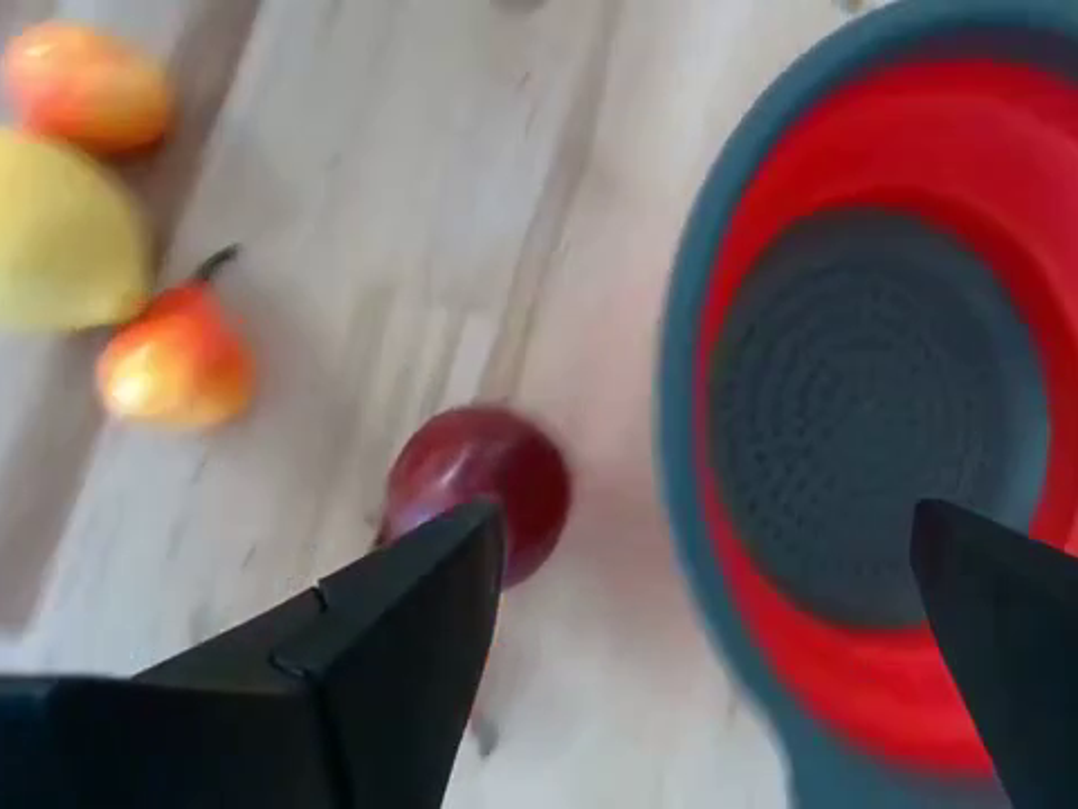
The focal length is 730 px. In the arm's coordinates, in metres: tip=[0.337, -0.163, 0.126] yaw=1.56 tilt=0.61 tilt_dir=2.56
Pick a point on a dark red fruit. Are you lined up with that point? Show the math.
Dark red fruit: pixel (483, 477)
Where the gripper would land if lowered straight down: (521, 526)
Offset right in the picture ≈ -0.019 m
Offset up in the picture ≈ 0.013 m
Picture right, in the arm's axes = (cos(yaw), sin(yaw)) = (cos(1.56), sin(1.56)) = (0.011, 1.000)
Picture up, in the arm's axes = (-sin(yaw), cos(yaw)) = (-1.000, 0.011)
Move = offset right * picture right + offset up * picture up = -0.019 * (0.011, 1.000) + 0.013 * (-1.000, 0.011) = (-0.013, -0.019) m
Goal = tip + move = (0.337, -0.163) + (-0.013, -0.019) = (0.324, -0.182) m
Distance to move = sqrt((-0.013)^2 + (-0.019)^2) = 0.023 m
Lined up (within 0.02 m)? 0.023 >= 0.02, so no
